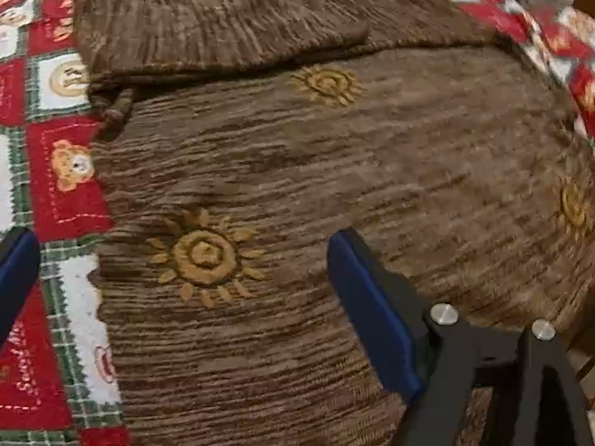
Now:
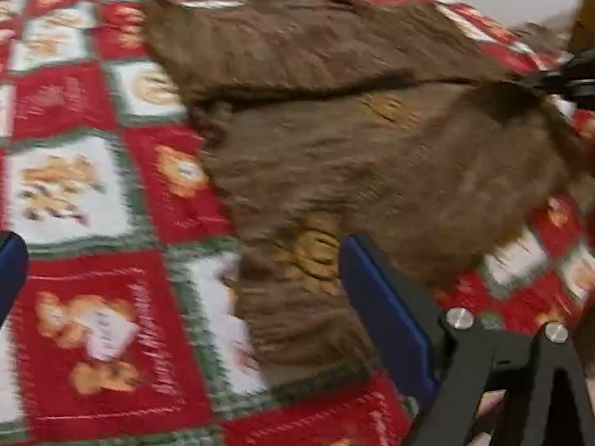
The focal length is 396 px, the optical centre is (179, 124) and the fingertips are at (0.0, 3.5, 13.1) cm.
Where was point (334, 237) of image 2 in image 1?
[221, 236]
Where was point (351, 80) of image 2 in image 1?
[283, 53]
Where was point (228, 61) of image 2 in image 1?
[148, 43]
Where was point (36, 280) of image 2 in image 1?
out of view
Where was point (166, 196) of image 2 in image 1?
[51, 191]
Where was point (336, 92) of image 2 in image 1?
[263, 68]
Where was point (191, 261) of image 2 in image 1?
[62, 259]
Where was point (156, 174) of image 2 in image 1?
[47, 169]
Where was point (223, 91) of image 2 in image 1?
[123, 77]
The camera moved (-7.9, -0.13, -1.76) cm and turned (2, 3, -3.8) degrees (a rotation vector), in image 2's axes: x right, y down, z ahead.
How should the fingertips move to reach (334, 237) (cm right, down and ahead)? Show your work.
Same point in image 1: (221, 236)
Lens distortion: too large to triangulate
Depth ≈ 20.2 cm
Right of the camera ≈ 8.6 cm
Down from the camera ≈ 6.3 cm
Offset = (right, down, depth) - fingertips = (8.6, 6.3, 20.2) - (0.0, 3.5, 13.1) = (8.6, 2.8, 7.1) cm
Between the fingers? no
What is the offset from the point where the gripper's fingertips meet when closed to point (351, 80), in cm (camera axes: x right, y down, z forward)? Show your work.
Same point in image 1: (283, 53)
Lens distortion: too large to triangulate
Depth ≈ 31.0 cm
Right of the camera ≈ 14.5 cm
Down from the camera ≈ -3.7 cm
Offset = (right, down, depth) - fingertips = (14.5, -3.7, 31.0) - (0.0, 3.5, 13.1) = (14.5, -7.2, 17.9) cm
Between the fingers? no
